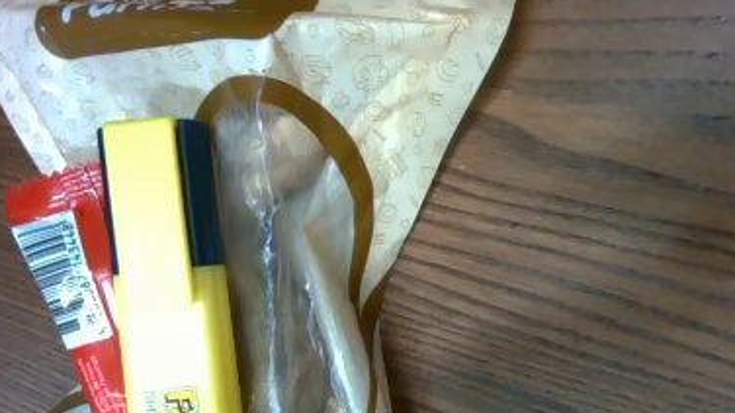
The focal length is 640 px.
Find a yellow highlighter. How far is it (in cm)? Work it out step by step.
Location: (174, 320)
Opposite edges: (120, 331), (229, 318)
Span in pixels = sqrt((229 - 120)^2 + (331 - 318)^2) = 110 px
True span: about 2.3 cm
Depth = focal length * true span / span in pixels = 640 * 2.3 / 110 = 13.4 cm
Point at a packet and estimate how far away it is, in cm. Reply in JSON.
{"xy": [309, 42], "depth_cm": 13.4}
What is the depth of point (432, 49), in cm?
13.9
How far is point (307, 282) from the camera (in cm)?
15.4
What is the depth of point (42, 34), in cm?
15.2
